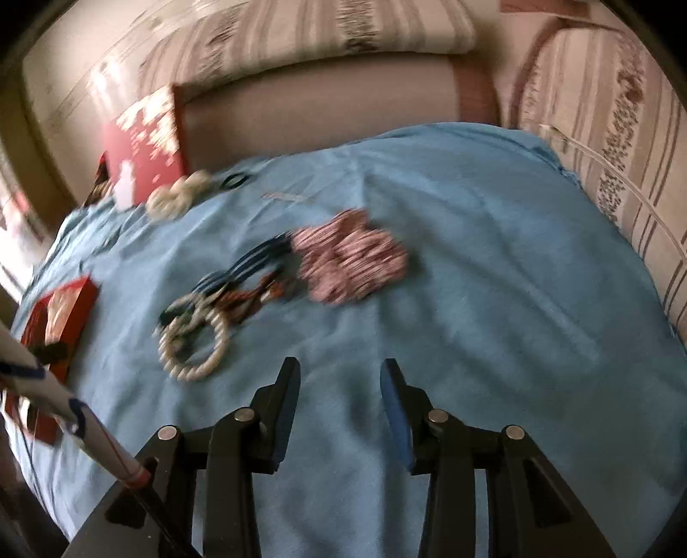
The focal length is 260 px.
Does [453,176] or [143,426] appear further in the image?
[453,176]

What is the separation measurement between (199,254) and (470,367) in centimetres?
28.0

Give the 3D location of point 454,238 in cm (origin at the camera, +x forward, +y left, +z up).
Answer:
(21.9, -10.5, 5.3)

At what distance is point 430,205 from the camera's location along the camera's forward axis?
0.25 meters

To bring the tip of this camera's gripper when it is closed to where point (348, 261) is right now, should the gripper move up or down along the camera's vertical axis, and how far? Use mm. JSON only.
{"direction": "up", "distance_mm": 62}

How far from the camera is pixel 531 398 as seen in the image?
0.12 m

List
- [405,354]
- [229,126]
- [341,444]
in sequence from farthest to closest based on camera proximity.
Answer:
1. [229,126]
2. [405,354]
3. [341,444]

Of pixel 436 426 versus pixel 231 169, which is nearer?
pixel 436 426

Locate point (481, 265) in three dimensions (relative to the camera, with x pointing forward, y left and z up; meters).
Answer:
(0.194, -0.118, 0.026)

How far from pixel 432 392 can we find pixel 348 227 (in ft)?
0.45

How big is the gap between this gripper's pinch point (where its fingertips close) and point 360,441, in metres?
0.05

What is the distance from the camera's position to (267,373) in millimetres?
178

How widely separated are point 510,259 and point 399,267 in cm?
11.3

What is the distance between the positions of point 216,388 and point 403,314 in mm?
149

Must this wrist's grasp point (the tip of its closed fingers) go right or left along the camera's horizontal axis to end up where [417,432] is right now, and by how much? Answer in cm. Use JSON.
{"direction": "right", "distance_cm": 2.3}

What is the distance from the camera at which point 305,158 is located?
1.291ft

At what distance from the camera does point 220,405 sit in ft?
0.54

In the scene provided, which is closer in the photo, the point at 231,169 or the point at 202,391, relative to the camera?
the point at 202,391

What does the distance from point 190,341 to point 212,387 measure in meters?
0.05

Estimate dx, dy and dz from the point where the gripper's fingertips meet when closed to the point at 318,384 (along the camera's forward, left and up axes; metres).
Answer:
(0.036, 0.014, -0.021)

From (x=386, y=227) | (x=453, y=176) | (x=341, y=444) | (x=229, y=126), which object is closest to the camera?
(x=341, y=444)

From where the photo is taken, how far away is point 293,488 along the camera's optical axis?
12.4 cm

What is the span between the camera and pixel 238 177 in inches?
14.80

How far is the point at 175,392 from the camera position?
17.3cm

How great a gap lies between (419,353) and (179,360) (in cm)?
19.0

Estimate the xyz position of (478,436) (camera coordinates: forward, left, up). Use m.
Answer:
(0.066, -0.044, -0.044)

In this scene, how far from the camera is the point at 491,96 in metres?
0.35
